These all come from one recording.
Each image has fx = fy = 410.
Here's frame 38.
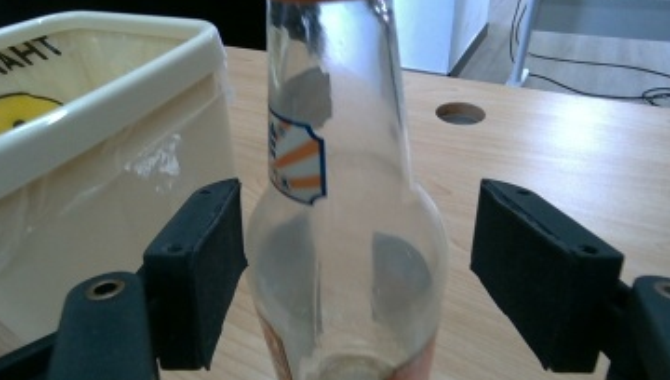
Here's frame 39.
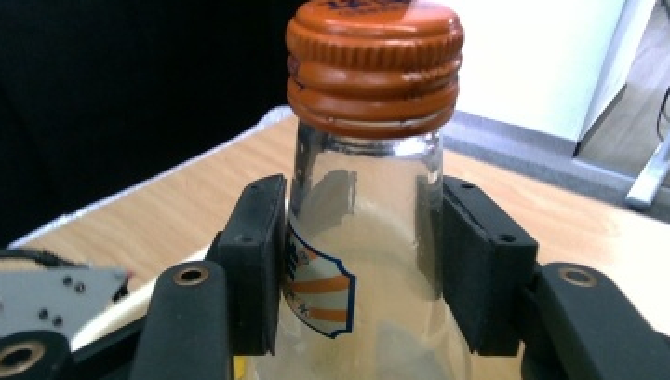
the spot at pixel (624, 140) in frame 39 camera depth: 179cm.
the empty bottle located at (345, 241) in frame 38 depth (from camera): 10cm.
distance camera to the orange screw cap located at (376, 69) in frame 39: 7cm.
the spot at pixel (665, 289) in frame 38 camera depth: 7cm.
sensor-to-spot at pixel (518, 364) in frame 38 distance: 21cm.
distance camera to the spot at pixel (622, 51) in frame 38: 204cm.
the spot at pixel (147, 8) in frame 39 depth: 113cm.
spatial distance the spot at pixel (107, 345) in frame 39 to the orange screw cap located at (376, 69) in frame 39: 6cm.
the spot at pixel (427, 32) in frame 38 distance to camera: 176cm.
